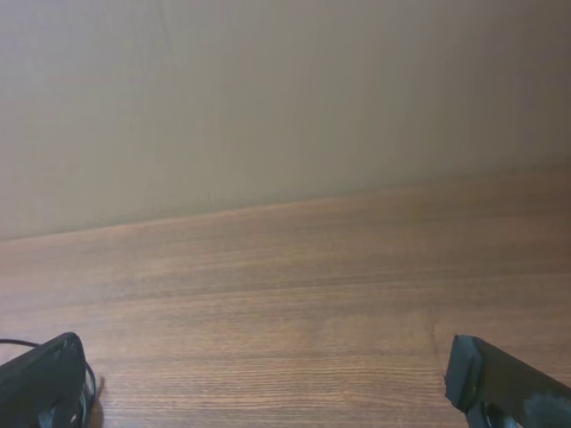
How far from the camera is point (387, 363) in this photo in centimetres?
31.4

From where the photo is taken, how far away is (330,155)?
607mm

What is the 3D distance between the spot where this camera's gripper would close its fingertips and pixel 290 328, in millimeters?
285

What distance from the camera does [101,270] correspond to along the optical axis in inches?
21.46

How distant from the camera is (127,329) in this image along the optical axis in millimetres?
413

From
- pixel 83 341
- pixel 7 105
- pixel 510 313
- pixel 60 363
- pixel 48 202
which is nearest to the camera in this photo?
pixel 60 363

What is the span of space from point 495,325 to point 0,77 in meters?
0.750

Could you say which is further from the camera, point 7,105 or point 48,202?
point 48,202

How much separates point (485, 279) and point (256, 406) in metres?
0.248

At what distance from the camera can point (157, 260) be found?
0.539m

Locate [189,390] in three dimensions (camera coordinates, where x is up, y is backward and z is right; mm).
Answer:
(-150, -324, -81)

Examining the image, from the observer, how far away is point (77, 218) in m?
0.699

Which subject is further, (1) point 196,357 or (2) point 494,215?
(2) point 494,215

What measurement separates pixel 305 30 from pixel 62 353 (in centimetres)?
53.5

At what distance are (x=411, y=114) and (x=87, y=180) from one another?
21.48 inches

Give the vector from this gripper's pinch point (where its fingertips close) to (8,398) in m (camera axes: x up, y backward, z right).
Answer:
(0.002, 0.029, -0.046)

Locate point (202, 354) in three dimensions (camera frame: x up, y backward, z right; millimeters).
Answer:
(-132, -359, -78)

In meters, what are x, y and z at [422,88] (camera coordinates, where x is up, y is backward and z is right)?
(0.178, -0.551, 0.194)

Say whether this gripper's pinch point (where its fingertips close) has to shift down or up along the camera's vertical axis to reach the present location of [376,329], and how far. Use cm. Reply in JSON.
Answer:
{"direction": "down", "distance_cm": 6.9}

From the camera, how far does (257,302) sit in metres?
0.414

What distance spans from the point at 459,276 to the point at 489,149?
277 mm

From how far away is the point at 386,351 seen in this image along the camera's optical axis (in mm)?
326

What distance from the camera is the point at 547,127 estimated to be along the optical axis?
1.838 feet

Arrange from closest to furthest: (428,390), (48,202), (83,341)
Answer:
(428,390) → (83,341) → (48,202)

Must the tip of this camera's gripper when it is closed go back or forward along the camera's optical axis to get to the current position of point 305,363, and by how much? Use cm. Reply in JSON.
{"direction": "forward", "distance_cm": 23.4}

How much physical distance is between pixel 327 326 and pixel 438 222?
0.726 feet

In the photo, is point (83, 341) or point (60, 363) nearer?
point (60, 363)
